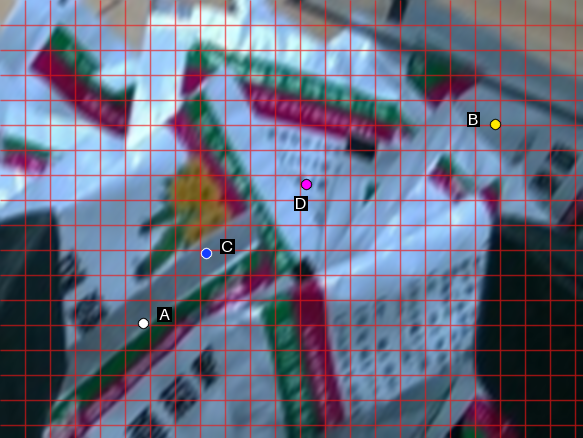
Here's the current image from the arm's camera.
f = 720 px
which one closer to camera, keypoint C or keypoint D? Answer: It's keypoint C.
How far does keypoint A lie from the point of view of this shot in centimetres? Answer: Maybe 13.0 centimeters.
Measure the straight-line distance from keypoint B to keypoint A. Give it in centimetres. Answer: Around 11.5 centimeters, point to point.
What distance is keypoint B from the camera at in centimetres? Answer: Around 20.0 centimeters.
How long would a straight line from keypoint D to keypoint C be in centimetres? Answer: The distance is about 4.7 centimeters.
